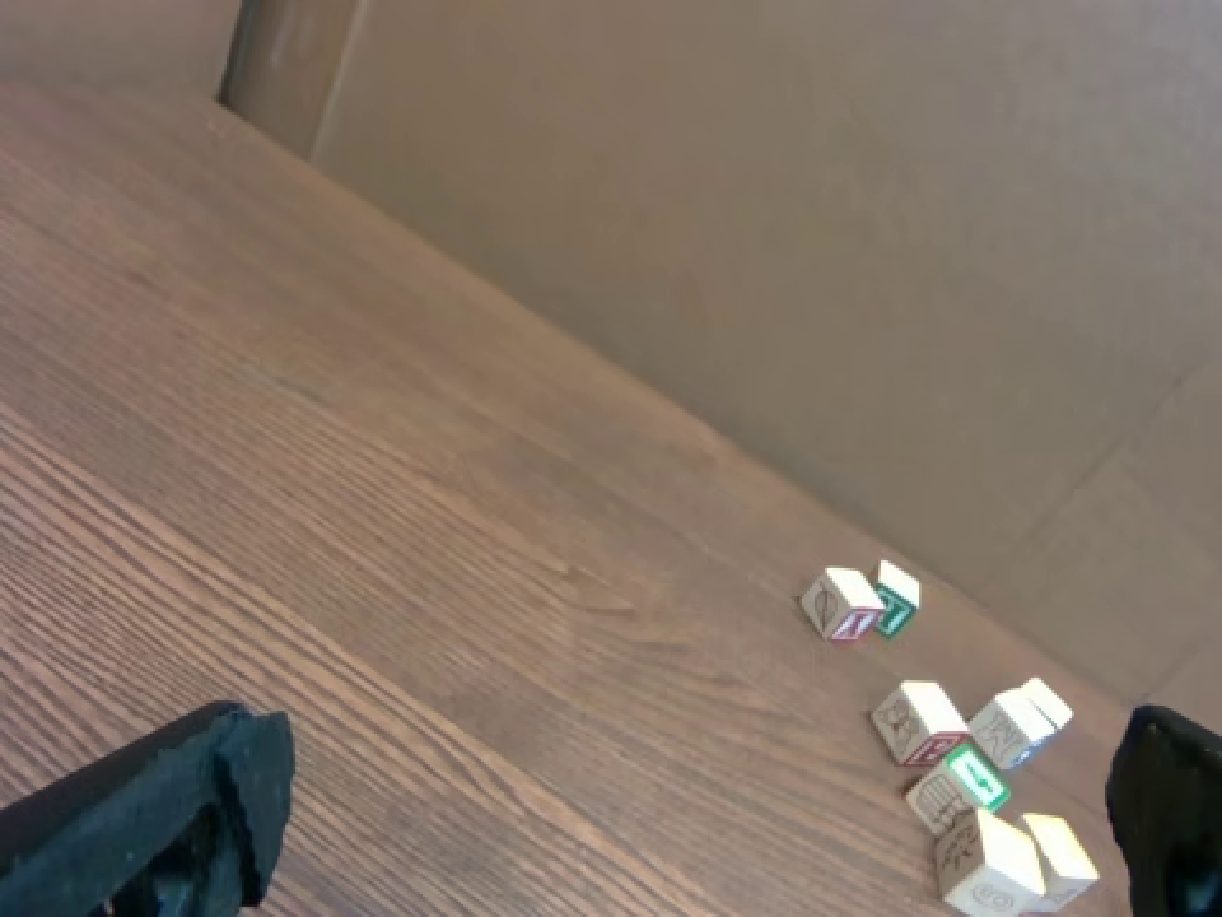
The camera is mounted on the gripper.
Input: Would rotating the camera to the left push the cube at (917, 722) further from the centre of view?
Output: yes
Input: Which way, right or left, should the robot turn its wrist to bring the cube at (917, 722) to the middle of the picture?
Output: right
